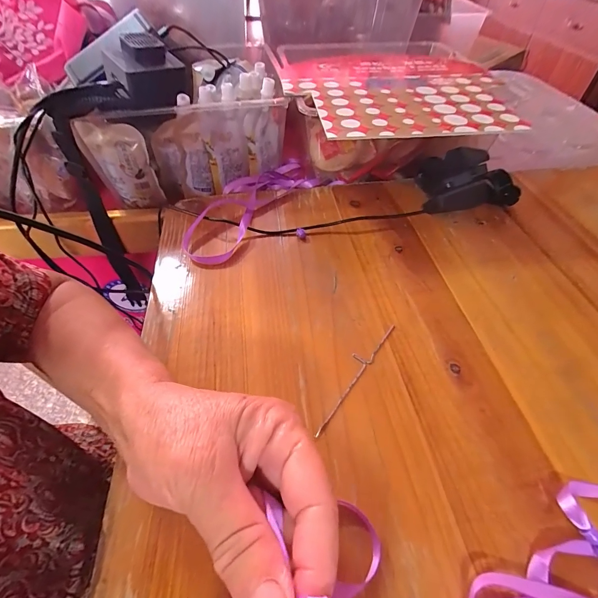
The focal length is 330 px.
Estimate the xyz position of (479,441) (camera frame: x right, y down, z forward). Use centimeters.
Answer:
(13.2, 10.5, 23.9)

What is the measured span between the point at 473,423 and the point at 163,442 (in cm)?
22.2

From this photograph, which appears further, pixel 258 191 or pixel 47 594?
pixel 258 191

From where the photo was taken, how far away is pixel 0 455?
0.212 metres

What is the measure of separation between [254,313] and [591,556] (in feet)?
0.934

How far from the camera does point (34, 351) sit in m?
0.245

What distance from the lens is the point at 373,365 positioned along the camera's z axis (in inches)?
10.92

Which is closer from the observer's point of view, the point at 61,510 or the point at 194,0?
the point at 61,510

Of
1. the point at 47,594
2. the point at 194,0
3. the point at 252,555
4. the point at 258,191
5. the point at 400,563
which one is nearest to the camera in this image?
the point at 252,555

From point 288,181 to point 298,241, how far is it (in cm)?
12.8

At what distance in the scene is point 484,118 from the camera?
1.196 feet

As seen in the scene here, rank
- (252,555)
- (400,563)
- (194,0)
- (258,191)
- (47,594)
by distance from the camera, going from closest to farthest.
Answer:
(252,555) < (400,563) < (47,594) < (258,191) < (194,0)

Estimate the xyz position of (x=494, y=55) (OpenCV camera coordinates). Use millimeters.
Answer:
(724, -900, 1207)

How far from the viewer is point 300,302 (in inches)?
12.83

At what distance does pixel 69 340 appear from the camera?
0.234 m

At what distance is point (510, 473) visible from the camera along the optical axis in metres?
0.225

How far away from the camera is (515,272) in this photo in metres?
0.352

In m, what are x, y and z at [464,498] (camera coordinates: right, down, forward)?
(0.109, 0.132, 0.215)

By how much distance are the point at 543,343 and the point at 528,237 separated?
16.0cm

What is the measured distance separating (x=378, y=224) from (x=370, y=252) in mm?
47

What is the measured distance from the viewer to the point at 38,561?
22.5cm

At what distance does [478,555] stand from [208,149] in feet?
1.642

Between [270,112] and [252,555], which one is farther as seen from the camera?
[270,112]
